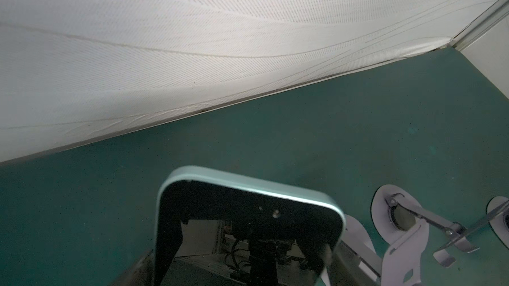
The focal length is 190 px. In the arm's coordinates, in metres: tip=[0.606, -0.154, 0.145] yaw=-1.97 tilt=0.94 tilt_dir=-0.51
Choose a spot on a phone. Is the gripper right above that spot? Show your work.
Phone: at (246, 200)
Spot straight below the gripper: (221, 257)
Error right in the picture ≈ -0.004 m
Error up in the picture ≈ 0.019 m
Picture right, in the arm's axes = (cos(yaw), sin(yaw)) = (cos(-1.97), sin(-1.97)) = (-0.389, -0.921)
Picture up, in the arm's axes = (-sin(yaw), cos(yaw)) = (0.921, -0.389)
Move = error right × picture right + error up × picture up = -0.004 × (-0.389, -0.921) + 0.019 × (0.921, -0.389) = (0.019, -0.004) m
New position = tip + move = (0.606, -0.154) + (0.019, -0.004) = (0.625, -0.158) m
Distance to move = √(0.019² + (-0.004)²) = 0.019 m
Lined up (within 0.02 m)? 0.019 < 0.02, so yes
